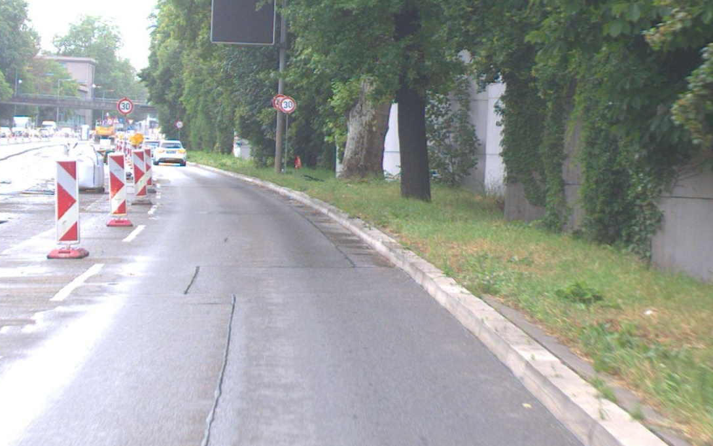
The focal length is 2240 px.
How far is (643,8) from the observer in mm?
21767

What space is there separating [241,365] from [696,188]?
1127 centimetres

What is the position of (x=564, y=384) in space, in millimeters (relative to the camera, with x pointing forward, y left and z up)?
(13023, -1208, -933)

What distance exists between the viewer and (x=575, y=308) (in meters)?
18.1

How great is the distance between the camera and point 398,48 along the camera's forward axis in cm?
4882

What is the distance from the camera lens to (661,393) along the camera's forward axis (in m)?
12.5

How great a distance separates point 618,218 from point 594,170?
5192 millimetres

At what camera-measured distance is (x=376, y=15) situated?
4894cm

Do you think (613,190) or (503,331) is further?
(613,190)

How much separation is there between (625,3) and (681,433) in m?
14.7

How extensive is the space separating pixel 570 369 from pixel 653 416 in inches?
108

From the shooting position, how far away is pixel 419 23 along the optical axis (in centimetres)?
5019

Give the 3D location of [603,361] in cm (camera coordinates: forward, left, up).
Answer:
(1458, -160, -89)

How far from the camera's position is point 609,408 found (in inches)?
471

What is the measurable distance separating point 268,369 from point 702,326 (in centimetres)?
361

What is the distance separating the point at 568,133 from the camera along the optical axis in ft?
117

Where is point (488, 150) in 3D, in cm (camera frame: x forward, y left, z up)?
(6298, -372, 203)

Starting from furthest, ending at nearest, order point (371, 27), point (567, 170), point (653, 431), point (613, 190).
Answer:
point (371, 27) → point (567, 170) → point (613, 190) → point (653, 431)

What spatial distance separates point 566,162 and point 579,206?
4.51m

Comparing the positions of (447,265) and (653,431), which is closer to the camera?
(653,431)

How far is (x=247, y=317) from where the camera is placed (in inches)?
753

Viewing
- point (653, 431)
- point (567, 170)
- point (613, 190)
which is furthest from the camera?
point (567, 170)

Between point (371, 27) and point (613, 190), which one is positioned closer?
point (613, 190)
